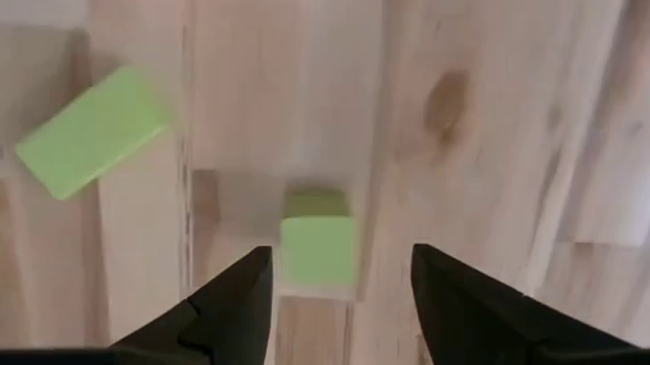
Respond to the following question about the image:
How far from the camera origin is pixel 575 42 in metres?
0.182

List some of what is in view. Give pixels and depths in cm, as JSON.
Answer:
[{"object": "small green cube", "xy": [319, 247], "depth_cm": 17.2}]

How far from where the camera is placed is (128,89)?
0.167 meters

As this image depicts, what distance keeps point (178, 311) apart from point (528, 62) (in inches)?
6.96

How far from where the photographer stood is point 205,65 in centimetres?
17.8

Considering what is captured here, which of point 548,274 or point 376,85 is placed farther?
point 548,274

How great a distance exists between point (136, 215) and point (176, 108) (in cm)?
5.7

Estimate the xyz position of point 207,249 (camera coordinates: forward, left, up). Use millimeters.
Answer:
(203, 58, -33)

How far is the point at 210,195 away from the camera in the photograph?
7.69 inches

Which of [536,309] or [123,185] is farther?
[123,185]

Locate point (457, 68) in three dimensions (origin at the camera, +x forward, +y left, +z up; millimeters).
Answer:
(183, -57, 49)

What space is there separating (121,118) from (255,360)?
12.8cm

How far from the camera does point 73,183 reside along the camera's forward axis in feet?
0.577

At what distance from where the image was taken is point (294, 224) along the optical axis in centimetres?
16.8

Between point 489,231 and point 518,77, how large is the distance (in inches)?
2.86

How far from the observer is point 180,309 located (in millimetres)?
69

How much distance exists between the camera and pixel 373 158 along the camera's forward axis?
19.3cm
